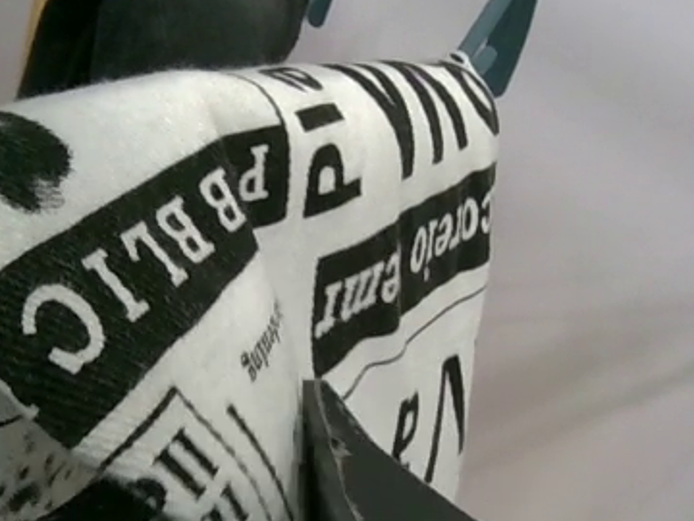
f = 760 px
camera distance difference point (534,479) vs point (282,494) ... 52cm
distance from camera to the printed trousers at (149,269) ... 10cm
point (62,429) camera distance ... 8cm
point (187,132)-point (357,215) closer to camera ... point (187,132)
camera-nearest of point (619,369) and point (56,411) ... point (56,411)
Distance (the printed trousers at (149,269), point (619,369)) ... 54cm
